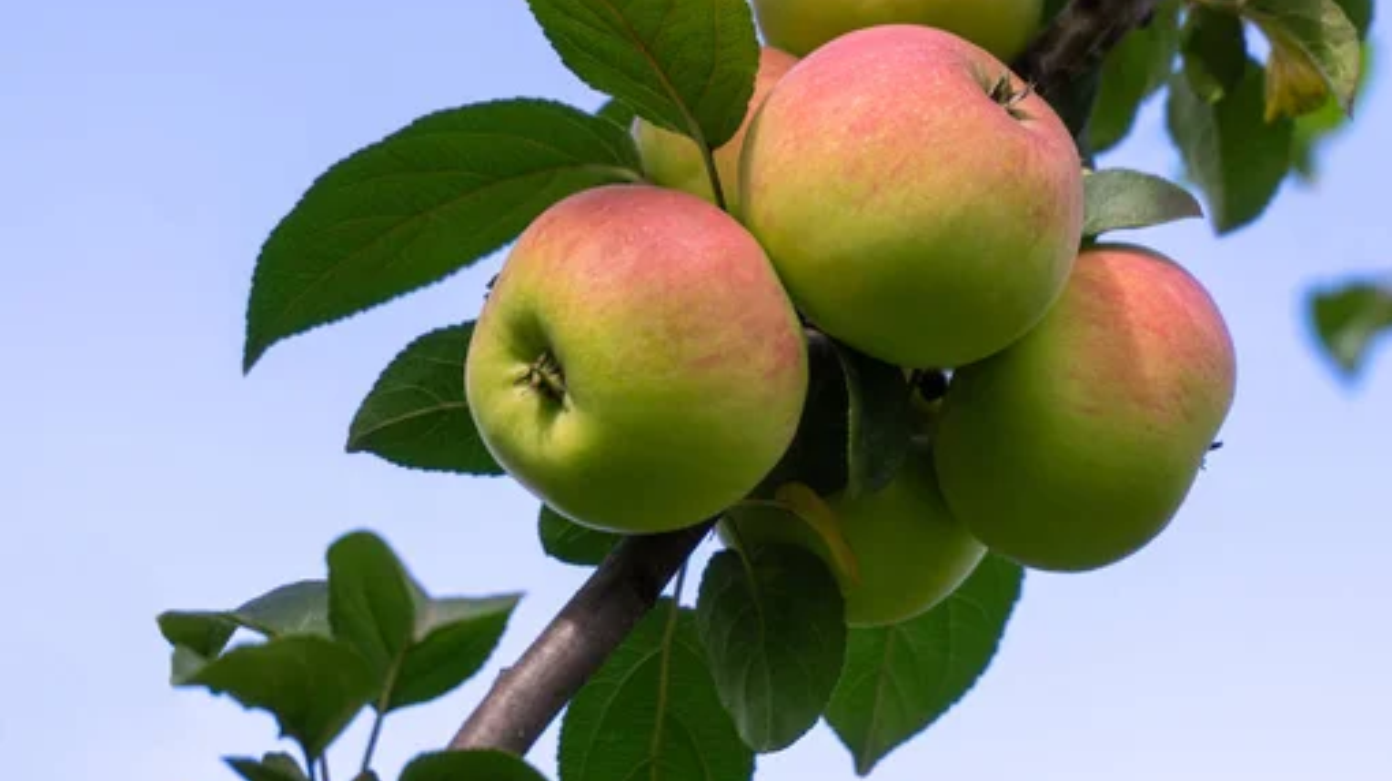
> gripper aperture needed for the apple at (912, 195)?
About 2.9in across.
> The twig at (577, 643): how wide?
Approximately 0.5in.
